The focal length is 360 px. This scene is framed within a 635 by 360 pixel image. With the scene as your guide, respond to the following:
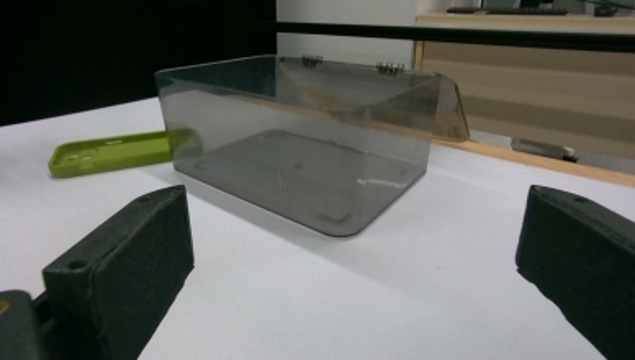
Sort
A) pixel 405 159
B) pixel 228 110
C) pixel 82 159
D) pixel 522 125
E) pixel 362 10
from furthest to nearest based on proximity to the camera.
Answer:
pixel 362 10 > pixel 522 125 > pixel 82 159 > pixel 405 159 > pixel 228 110

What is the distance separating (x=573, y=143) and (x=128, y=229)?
151.9 centimetres

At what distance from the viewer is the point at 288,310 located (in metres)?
0.202

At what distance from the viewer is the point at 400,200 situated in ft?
1.025

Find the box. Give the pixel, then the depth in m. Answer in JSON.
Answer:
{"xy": [303, 139], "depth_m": 0.244}

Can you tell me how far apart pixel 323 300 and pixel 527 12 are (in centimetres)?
157.0

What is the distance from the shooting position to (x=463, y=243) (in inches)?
10.12

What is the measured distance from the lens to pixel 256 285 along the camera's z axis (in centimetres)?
22.0

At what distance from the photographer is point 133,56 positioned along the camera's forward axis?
1.072 meters

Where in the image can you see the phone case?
(110, 151)

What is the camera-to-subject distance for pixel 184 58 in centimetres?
122.9

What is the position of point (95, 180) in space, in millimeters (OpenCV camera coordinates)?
(-218, 1, 350)

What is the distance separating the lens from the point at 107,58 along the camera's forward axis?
3.308 feet

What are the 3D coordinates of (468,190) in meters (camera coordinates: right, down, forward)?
(0.141, 0.010, 0.328)

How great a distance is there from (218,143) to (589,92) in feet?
4.355

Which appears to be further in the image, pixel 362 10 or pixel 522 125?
pixel 362 10

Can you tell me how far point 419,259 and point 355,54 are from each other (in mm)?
1492

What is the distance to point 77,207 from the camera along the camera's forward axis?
0.306 m

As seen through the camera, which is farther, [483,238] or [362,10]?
[362,10]
